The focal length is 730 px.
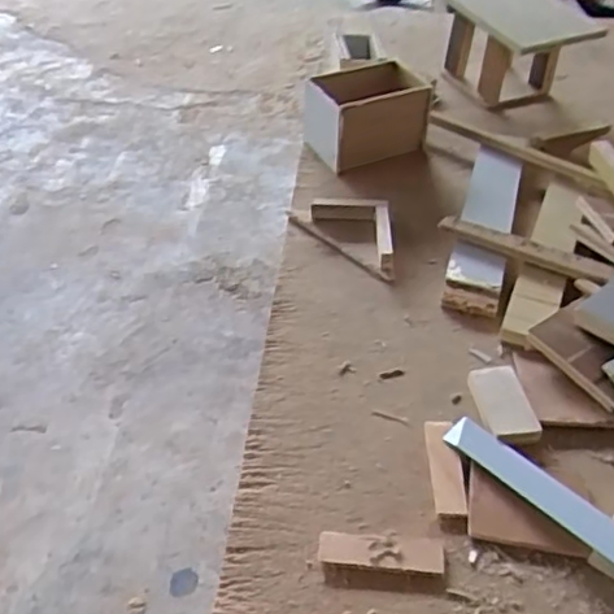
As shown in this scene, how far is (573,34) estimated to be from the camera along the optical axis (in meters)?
0.777

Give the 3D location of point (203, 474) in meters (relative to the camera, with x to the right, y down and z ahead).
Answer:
(-0.199, 0.321, 1.388)

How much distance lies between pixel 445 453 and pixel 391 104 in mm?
384

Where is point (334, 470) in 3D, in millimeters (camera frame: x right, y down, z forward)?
(18, 109, 483)

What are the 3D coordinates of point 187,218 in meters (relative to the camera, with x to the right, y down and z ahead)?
(-0.331, -0.245, 2.022)

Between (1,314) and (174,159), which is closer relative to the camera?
(1,314)

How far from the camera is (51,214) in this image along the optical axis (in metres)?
1.989

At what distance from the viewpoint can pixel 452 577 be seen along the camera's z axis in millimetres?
425

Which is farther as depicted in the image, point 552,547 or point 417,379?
point 417,379

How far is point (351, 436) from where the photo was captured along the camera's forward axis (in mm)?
501

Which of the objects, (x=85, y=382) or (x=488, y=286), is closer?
(x=488, y=286)

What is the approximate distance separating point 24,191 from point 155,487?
1.071 meters

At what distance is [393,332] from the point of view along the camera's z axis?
575 millimetres

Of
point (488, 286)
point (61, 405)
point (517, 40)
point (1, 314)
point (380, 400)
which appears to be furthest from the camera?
point (1, 314)

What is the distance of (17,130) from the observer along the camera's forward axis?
230.6 centimetres

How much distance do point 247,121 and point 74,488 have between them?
4.619 ft

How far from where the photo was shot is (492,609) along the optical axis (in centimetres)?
41.1

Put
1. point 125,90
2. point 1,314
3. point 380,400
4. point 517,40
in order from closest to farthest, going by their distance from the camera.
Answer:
point 380,400
point 517,40
point 1,314
point 125,90

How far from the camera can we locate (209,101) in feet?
8.300

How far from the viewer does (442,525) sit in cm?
44.9

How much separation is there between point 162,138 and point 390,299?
1.865 m

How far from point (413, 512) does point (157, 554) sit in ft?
3.064

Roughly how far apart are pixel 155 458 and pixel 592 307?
1.055 metres
